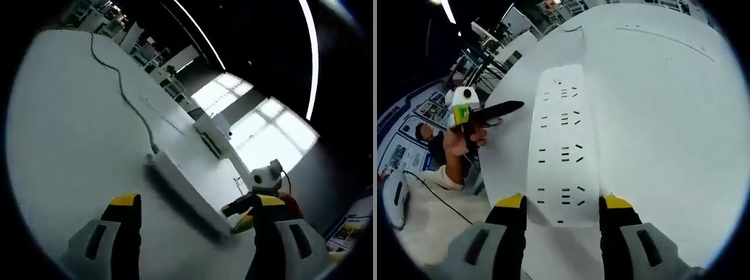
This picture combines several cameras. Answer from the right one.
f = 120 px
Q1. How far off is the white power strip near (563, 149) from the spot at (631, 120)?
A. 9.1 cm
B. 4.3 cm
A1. A

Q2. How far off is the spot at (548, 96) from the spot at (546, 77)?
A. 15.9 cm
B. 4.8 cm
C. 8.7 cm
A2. B

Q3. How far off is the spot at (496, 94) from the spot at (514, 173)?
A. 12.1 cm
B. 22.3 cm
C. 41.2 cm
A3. C

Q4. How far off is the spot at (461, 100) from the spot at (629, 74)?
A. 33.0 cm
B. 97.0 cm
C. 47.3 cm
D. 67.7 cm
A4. A

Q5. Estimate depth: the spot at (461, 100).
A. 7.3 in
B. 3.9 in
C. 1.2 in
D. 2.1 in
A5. A

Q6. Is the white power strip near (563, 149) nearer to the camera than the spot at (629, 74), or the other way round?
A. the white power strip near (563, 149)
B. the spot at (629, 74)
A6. A

